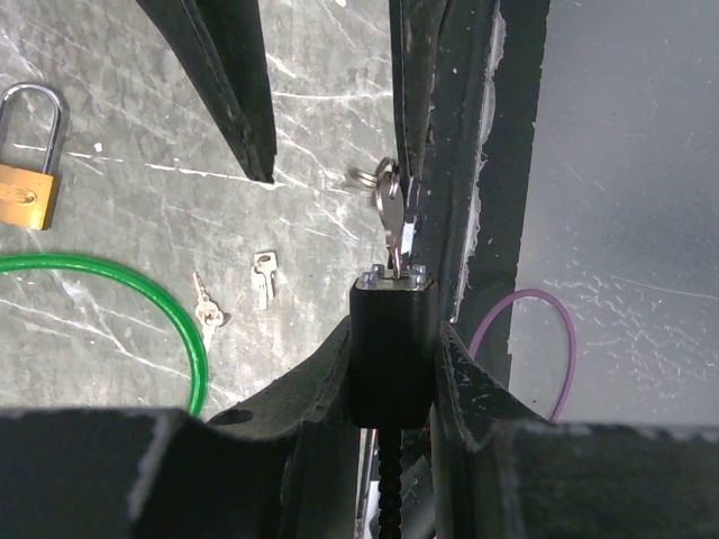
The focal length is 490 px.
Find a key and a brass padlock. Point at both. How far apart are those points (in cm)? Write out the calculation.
Key: pixel (266, 258), depth ≈ 43.3 cm
Brass padlock: pixel (11, 193), depth ≈ 37.9 cm
Difference in the image plane ≈ 19.2 cm
Depth difference = 43.3 - 37.9 = 5.4 cm
Total distance = sqrt(difference in the image plane^2 + depth difference^2) = sqrt(19.2^2 + 5.4^2) = 19.9 cm
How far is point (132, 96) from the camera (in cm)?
40.5
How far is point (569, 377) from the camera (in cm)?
49.6
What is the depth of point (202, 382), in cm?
42.5
